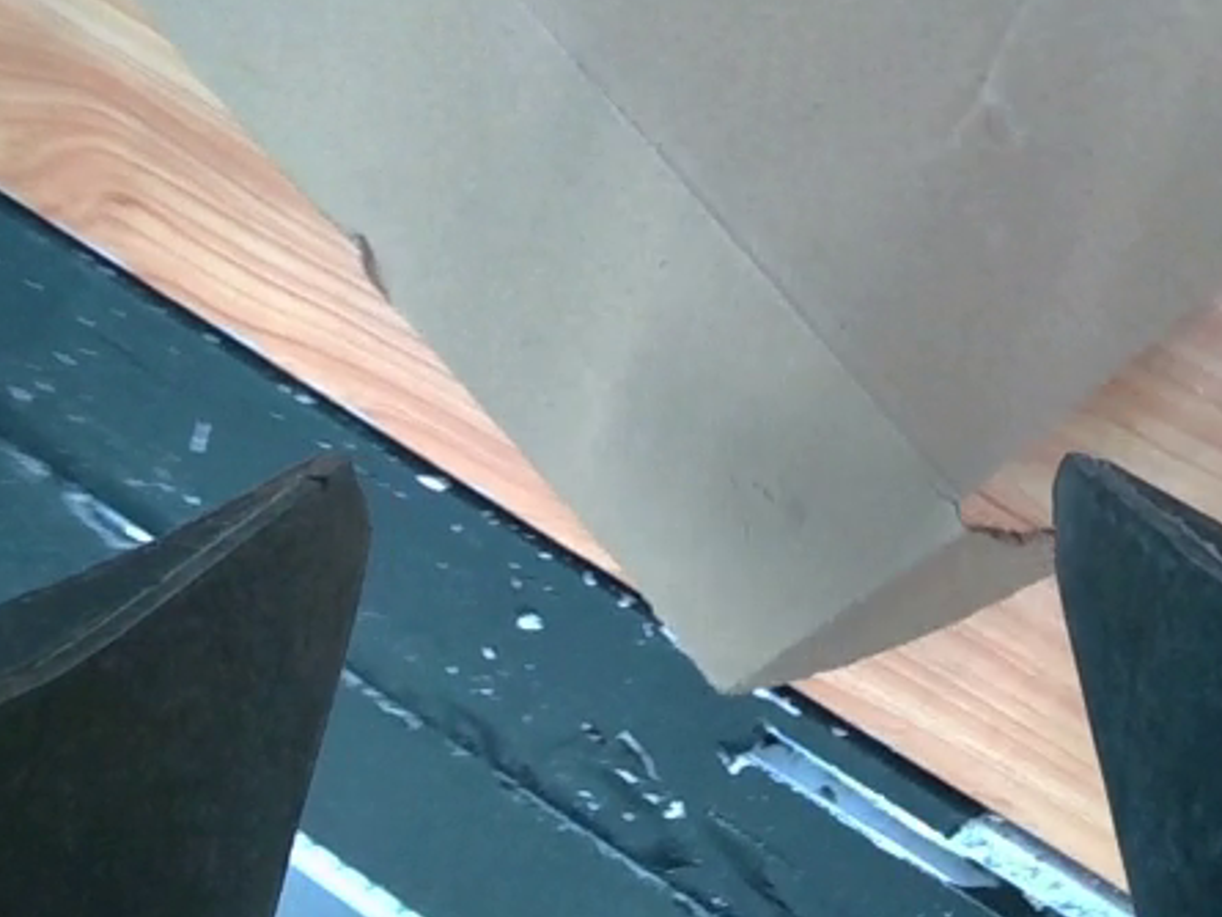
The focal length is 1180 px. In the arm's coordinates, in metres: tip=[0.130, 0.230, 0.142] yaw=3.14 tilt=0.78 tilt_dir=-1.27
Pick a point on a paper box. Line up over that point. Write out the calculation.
Paper box: at (811, 37)
Spot straight below the gripper: (743, 425)
Offset right in the image ≈ 0.010 m
Offset up in the image ≈ 0.059 m
Image right, in the arm's axes = (cos(yaw), sin(yaw)) = (cos(3.14), sin(3.14)) = (-1.000, 0.002)
Image up, in the arm's axes = (-sin(yaw), cos(yaw)) = (-0.002, -1.000)
Move = offset right × image right + offset up × image up = 0.010 × (-1.000, 0.002) + 0.059 × (-0.002, -1.000) = (-0.010, -0.059) m
Goal = tip + move = (0.130, 0.230) + (-0.010, -0.059) = (0.120, 0.171) m
Distance to move = √((-0.010)² + (-0.059)²) = 0.060 m
Lined up to begin with (within 0.02 m)? 0.060 ≥ 0.02, so no
